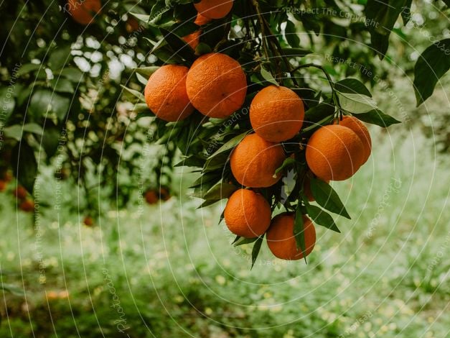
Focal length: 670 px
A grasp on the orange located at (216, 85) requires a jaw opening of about 74 millimeters.
